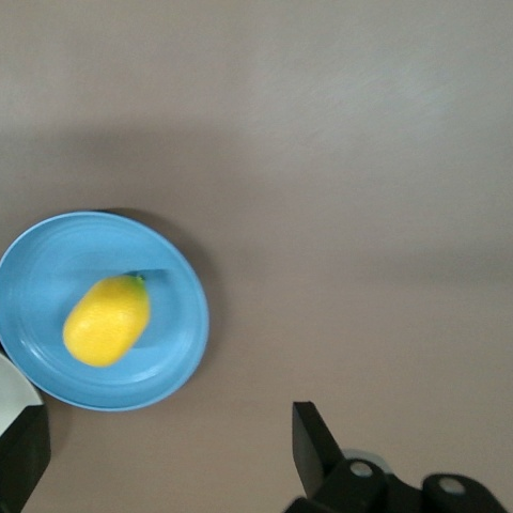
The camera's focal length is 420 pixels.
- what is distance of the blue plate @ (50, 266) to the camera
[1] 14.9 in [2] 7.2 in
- 1
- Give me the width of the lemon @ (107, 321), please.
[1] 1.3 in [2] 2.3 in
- 2
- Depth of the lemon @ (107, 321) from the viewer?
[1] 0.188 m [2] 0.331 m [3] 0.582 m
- 2
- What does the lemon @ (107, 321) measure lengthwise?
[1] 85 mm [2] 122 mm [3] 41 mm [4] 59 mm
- 1
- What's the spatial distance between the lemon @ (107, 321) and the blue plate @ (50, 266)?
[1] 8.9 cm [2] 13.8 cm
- 1
